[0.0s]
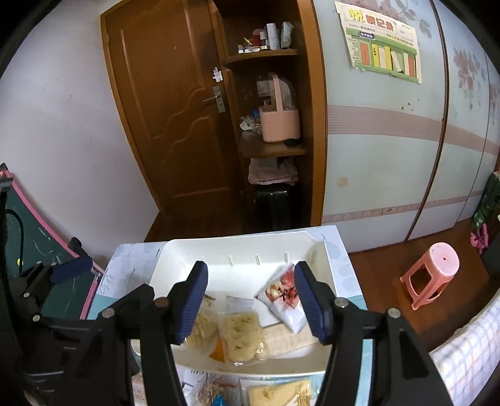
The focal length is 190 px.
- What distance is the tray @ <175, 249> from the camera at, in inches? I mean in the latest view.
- 14.9 inches
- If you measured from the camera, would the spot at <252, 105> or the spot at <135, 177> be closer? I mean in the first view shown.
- the spot at <252, 105>
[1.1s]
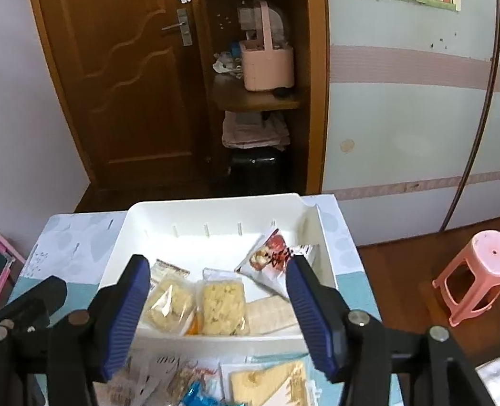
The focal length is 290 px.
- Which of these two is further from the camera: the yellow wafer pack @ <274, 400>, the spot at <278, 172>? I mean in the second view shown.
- the spot at <278, 172>
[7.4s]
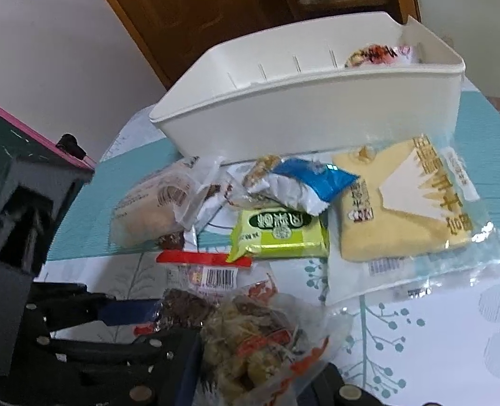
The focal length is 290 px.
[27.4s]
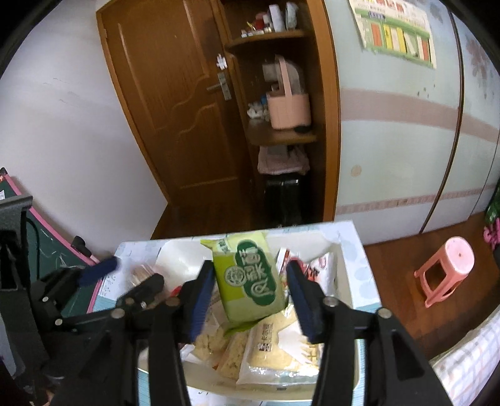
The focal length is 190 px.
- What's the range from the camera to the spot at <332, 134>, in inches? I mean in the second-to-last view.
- 10.2 inches
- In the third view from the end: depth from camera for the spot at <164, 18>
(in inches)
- 44.5 inches
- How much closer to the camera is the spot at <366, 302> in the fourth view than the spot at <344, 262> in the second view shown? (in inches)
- 8.3 inches
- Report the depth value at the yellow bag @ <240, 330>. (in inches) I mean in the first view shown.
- 10.0 inches
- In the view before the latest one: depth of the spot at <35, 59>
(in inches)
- 32.7 inches
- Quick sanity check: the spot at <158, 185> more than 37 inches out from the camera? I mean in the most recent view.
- yes
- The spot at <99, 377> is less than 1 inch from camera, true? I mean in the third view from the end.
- no
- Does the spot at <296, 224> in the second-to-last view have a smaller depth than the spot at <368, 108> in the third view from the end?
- yes
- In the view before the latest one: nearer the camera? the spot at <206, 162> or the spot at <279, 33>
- the spot at <206, 162>
